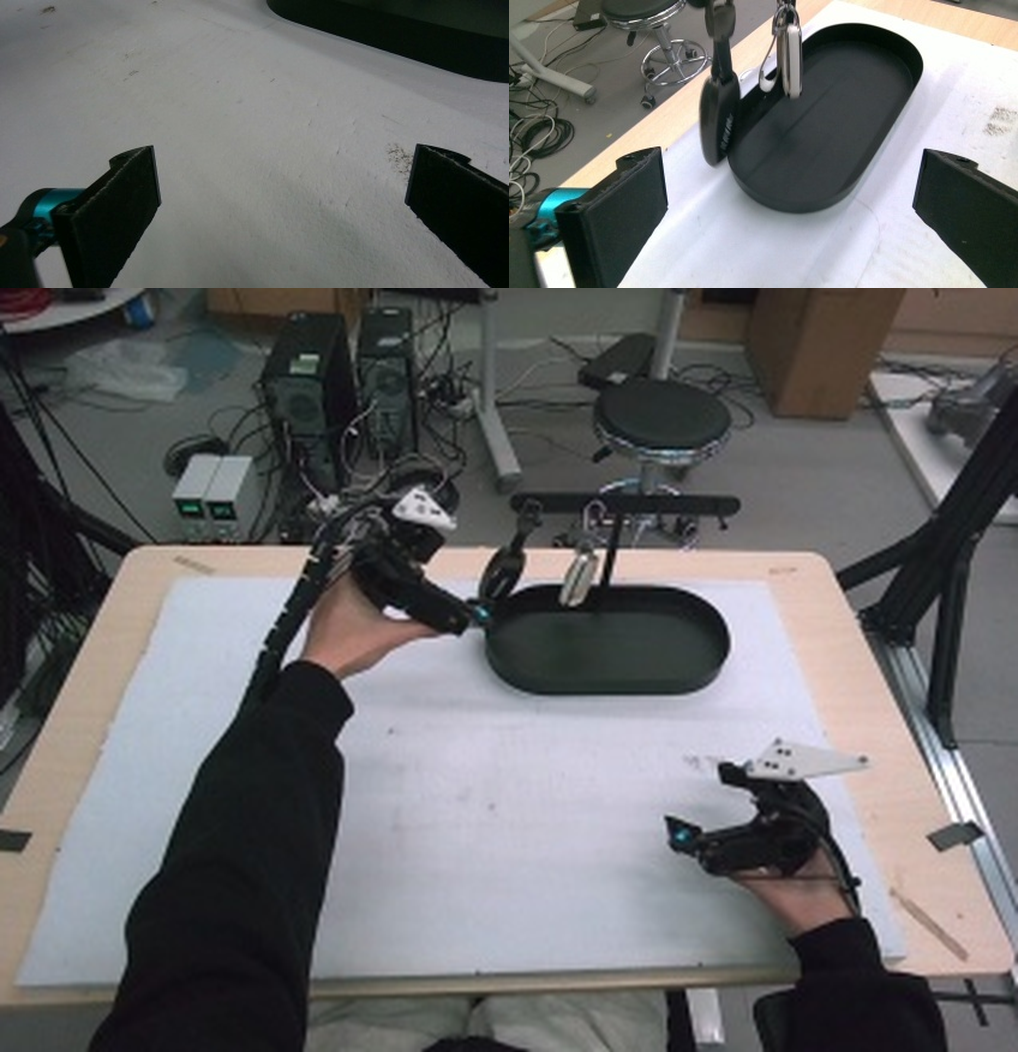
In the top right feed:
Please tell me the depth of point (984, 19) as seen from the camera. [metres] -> 0.429 metres.
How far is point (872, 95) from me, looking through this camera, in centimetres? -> 33.1 centimetres.
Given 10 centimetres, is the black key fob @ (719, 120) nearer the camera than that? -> No.
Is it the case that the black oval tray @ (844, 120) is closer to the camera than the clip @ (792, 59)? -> No.
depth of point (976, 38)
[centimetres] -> 40.1 centimetres.
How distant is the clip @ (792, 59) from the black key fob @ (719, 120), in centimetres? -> 8.8 centimetres.
